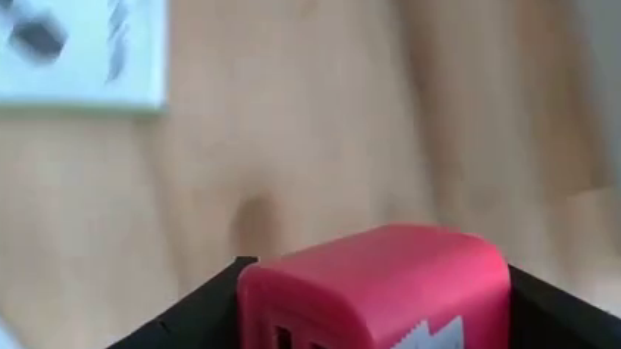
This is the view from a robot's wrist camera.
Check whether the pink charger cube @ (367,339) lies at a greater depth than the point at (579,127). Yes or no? No
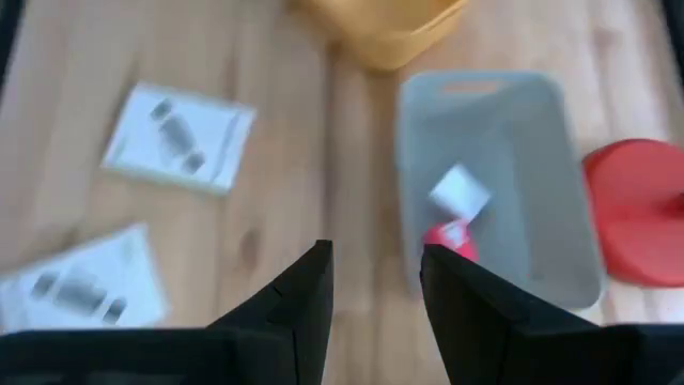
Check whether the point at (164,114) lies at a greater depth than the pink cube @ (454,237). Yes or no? Yes
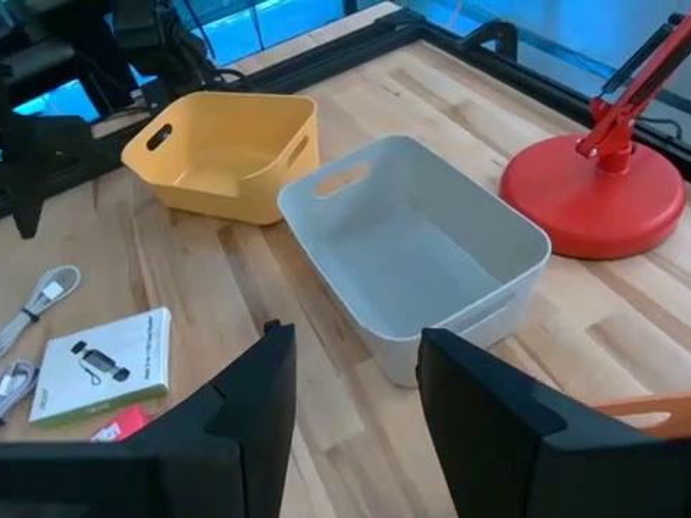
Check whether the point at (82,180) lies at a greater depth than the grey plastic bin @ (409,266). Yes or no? Yes
